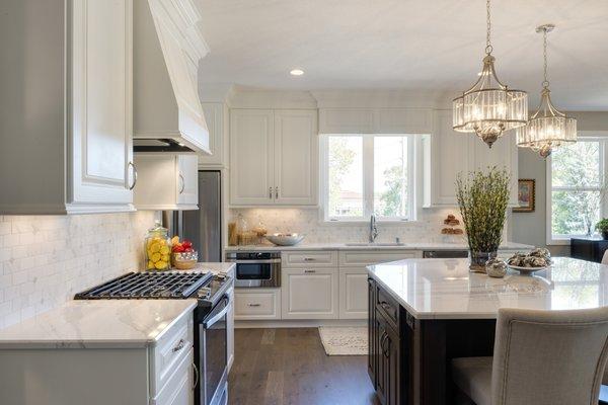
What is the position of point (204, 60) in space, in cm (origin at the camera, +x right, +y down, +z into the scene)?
(-89, -127, 359)

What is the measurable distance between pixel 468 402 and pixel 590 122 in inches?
207

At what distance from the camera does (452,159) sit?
4789 mm

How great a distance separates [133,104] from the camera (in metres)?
1.89

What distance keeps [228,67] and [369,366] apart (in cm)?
286

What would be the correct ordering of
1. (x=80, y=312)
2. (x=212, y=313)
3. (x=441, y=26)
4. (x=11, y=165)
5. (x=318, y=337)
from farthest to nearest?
(x=318, y=337), (x=441, y=26), (x=212, y=313), (x=80, y=312), (x=11, y=165)

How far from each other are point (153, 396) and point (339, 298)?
3113 millimetres

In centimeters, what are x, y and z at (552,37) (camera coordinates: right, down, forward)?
(191, -127, 309)

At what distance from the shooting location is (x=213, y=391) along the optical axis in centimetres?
222

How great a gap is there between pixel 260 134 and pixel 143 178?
7.01 feet

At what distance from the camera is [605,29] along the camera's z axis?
2951 millimetres

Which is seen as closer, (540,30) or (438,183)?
(540,30)

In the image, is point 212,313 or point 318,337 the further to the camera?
point 318,337

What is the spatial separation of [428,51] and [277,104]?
185 cm

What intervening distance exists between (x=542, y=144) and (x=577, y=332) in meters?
2.05

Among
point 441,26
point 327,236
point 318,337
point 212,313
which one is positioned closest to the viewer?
point 212,313

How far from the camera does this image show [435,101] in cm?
471

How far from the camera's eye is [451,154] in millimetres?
4785

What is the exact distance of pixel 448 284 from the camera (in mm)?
2246

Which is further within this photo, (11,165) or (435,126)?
(435,126)

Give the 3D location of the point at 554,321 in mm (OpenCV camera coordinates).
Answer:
(872, 414, 1398)

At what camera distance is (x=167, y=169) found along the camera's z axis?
2660mm

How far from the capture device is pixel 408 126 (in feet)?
15.4
